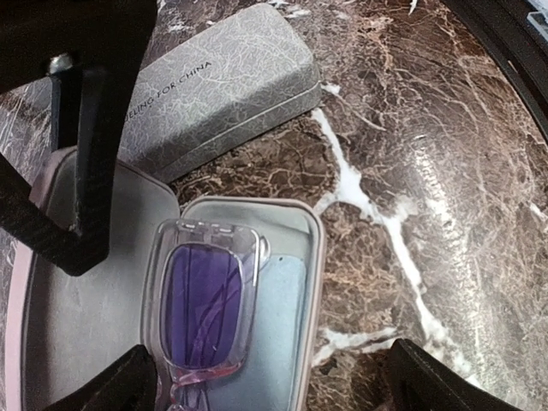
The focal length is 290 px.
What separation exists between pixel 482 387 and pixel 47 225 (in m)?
0.168

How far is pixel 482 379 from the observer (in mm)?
85

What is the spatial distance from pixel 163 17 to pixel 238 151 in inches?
7.59

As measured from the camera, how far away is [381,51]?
0.145 metres

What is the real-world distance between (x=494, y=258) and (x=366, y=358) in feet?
0.230

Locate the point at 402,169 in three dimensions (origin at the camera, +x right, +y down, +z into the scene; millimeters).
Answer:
(62, -17, 124)

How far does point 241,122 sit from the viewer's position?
0.450ft

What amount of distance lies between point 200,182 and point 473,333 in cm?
15.2

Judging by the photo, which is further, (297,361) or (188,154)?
(188,154)

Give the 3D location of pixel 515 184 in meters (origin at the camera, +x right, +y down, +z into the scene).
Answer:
(0.116, -0.010, 0.103)

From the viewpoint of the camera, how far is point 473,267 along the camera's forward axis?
3.99 inches

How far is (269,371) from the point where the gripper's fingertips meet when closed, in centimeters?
2.3

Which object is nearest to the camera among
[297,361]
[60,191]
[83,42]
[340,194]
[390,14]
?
[83,42]

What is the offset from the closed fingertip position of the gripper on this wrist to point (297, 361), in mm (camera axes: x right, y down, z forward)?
(10, 10, 17)

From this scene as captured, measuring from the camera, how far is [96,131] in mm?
65

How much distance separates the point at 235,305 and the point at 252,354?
0.023 m

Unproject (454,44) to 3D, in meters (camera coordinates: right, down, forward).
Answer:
(0.111, -0.097, 0.131)

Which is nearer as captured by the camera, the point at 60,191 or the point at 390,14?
the point at 60,191

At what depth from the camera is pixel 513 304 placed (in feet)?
0.296

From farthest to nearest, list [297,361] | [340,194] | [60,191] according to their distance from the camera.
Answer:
1. [340,194]
2. [297,361]
3. [60,191]

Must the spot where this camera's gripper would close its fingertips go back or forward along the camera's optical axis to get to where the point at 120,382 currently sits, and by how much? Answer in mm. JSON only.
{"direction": "back", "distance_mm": 26}

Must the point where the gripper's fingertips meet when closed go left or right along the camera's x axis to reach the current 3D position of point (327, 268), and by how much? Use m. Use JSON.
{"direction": "right", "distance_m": 0.024}

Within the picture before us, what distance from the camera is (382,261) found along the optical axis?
11.6cm

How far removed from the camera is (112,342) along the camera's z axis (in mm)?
103

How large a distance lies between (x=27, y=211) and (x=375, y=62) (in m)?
0.170

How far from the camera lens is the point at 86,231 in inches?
3.04

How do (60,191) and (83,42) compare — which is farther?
(60,191)
